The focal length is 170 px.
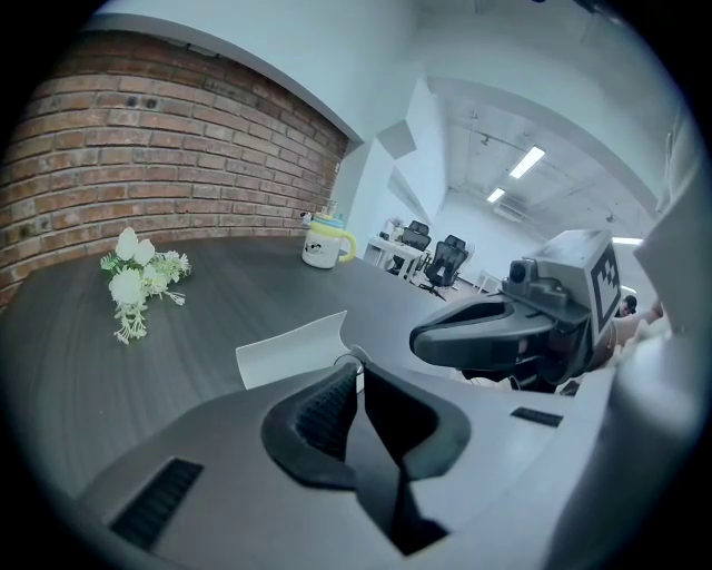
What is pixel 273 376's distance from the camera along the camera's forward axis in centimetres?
18.1

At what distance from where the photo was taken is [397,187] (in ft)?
6.309

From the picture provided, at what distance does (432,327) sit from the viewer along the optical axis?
11.7cm

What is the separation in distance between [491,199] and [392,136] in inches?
194.82

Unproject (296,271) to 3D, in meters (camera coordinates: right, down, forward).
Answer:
(-0.176, -0.036, 0.471)

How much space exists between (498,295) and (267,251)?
0.608 m

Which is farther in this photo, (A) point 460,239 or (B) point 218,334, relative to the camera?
(A) point 460,239

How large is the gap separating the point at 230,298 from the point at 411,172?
2.142 m

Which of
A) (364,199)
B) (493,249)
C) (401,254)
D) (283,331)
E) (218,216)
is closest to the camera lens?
(283,331)

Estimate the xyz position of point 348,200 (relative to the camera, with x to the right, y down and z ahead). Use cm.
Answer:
(-5.5, -54.2, 103.5)

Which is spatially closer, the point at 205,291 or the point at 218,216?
the point at 205,291

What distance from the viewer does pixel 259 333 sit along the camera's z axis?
23.6 centimetres

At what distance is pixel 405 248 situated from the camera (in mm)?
1825

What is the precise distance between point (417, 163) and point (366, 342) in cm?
231.3

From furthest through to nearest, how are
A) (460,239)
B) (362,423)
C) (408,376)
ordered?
(460,239)
(362,423)
(408,376)

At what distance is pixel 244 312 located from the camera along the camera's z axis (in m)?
0.260

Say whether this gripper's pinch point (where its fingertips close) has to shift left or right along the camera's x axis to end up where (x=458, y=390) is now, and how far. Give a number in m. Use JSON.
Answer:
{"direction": "right", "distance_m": 0.035}

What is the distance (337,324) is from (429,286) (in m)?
3.294

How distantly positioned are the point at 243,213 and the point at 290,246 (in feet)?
1.006

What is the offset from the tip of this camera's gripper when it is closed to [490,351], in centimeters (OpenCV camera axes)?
(8.0, -0.9, -2.0)

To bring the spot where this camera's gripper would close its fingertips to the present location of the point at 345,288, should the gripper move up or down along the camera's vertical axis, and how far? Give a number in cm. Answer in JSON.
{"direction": "up", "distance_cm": 3.8}

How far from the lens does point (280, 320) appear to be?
0.278 m

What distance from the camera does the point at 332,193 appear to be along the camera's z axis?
106.6cm

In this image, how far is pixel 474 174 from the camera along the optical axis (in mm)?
3535

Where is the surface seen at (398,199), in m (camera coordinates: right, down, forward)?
(0.575, -1.157, 2.143)

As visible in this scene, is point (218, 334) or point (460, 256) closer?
point (218, 334)

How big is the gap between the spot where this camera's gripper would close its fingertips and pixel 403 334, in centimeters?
27.3
